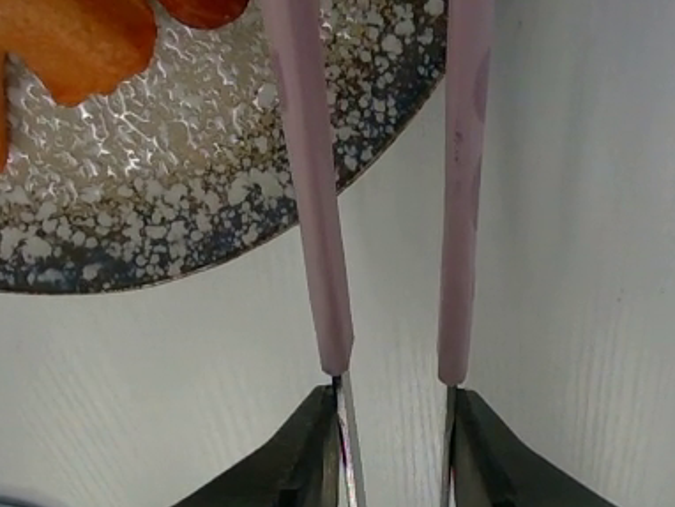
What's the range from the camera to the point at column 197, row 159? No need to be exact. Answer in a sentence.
Along the camera's viewing axis, the point at column 197, row 159 is 20 centimetres out.
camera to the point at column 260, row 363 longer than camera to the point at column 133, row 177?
yes
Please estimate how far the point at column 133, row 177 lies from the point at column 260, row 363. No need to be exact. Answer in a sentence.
The Euclidean distance from the point at column 133, row 177 to the point at column 260, row 363 measures 9 centimetres.
